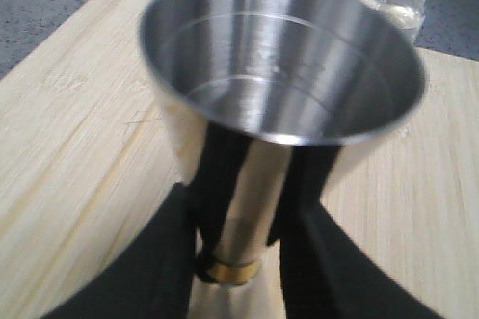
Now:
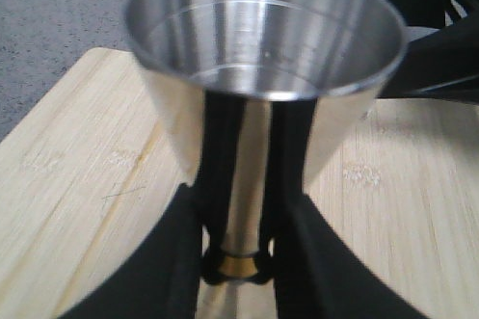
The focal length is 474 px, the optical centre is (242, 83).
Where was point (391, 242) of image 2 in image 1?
[416, 194]
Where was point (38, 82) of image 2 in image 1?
[59, 7]
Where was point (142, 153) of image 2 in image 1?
hidden
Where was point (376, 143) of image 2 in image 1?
hidden
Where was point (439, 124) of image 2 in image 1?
[472, 84]
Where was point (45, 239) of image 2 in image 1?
[66, 157]
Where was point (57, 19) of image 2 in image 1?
out of view
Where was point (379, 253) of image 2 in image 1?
[403, 203]
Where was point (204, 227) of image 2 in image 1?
on the gripper
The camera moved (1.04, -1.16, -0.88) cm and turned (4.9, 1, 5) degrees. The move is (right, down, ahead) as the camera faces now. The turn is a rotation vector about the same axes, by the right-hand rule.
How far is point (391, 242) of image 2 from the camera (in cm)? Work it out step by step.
Same point in image 1: (416, 194)
Lens distortion: small
Without the rotation = (416, 194) rotated by (-4.9, -1, -5) degrees = (421, 221)
Parallax in x = 421 - 391 = 30 px
Pixels from centre = 421 - 242 = 179 px
Depth = (focal length * move right - pixels from centre * move ahead) / parallax = (474 * 1.04 - 179 * (-0.88)) / 30 = (492.96 - (-157.52)) / 30 = 650.48 / 30 = 21.7 cm
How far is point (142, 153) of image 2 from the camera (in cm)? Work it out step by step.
Same point in image 1: hidden, so can't triangulate
Depth ~ 24.9 cm
